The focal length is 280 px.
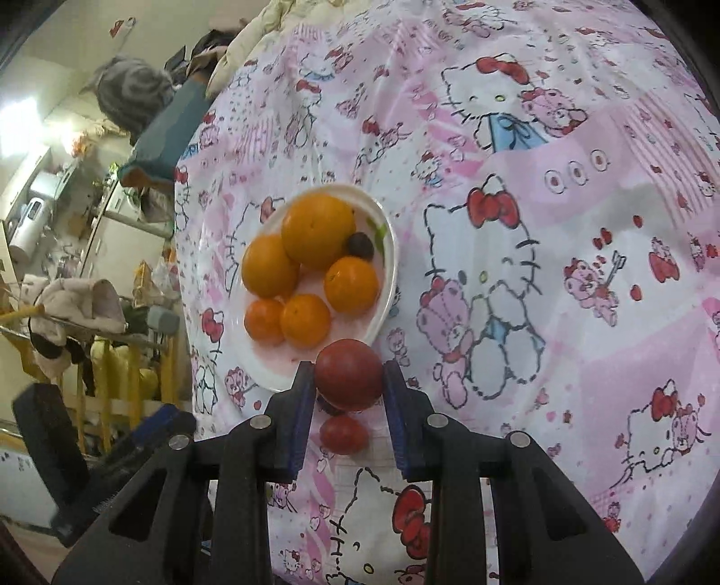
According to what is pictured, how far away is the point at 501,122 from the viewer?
0.509 feet

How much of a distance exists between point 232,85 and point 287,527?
772 millimetres

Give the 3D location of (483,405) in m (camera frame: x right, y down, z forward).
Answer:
(0.079, 0.062, 0.142)

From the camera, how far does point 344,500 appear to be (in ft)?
0.580

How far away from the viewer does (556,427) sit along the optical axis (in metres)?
0.103

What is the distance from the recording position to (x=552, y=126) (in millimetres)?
136

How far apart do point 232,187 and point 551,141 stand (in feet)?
1.342

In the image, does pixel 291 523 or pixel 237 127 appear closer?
pixel 291 523

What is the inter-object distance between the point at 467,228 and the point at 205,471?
0.191 m

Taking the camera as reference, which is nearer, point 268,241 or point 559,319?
point 559,319

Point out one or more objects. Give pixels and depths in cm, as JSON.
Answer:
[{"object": "round dark red tomato-like fruit", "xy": [348, 375], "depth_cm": 11.5}, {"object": "smaller red fruit", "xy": [344, 433], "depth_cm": 17.6}, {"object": "pink cartoon-cat printed cloth", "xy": [562, 225], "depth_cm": 13.7}]

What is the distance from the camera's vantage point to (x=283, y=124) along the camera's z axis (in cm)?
36.6

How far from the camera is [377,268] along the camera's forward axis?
213 millimetres

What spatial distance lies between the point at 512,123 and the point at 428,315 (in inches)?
6.46

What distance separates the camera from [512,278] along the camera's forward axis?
0.464 feet

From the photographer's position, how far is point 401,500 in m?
0.151

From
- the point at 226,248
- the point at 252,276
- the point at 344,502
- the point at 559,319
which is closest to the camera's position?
the point at 559,319

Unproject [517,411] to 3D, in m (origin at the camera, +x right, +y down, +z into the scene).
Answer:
(0.098, 0.064, 0.130)
